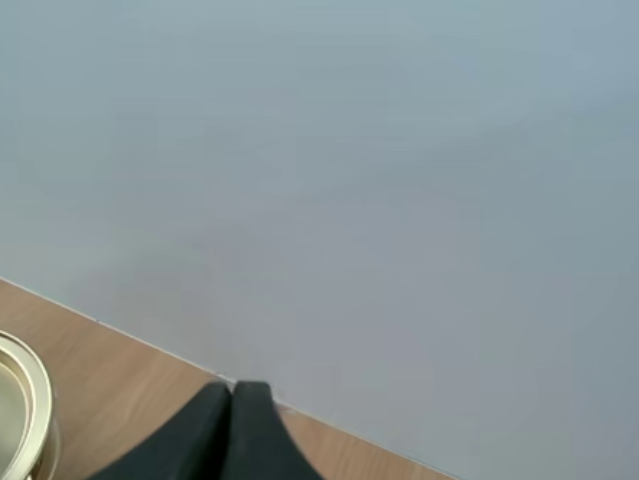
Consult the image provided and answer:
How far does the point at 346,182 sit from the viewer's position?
389mm

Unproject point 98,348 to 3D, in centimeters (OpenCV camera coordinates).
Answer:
(-21.7, 10.7, 53.9)

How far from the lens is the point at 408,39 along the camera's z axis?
0.330m

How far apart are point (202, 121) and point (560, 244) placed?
0.258 m

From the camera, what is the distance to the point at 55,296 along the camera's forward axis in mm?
572

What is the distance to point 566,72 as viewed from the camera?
0.309 m

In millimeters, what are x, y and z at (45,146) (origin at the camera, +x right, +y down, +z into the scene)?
(-237, -81, 476)

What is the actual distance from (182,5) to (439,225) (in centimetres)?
22.5

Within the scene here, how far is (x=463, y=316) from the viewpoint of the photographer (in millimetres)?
405

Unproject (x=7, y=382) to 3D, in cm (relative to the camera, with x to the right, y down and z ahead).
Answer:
(-21.8, 10.0, 37.9)

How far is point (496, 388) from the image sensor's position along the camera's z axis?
0.424 m

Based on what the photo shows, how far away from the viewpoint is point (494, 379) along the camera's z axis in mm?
421

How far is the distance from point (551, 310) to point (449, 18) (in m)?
0.200

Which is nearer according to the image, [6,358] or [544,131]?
[544,131]

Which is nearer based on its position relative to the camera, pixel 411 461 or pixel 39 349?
pixel 411 461

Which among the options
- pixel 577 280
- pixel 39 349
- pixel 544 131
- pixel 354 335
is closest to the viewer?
pixel 544 131

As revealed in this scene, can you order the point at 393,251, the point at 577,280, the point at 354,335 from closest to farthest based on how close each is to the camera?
the point at 577,280 → the point at 393,251 → the point at 354,335

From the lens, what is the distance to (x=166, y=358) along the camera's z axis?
1.783 ft

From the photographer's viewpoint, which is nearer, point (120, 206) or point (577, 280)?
point (577, 280)

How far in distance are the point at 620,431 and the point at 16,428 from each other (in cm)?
41.9

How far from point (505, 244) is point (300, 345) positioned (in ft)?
0.642

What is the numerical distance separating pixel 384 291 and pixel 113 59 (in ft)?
0.867

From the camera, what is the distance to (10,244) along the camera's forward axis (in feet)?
1.838
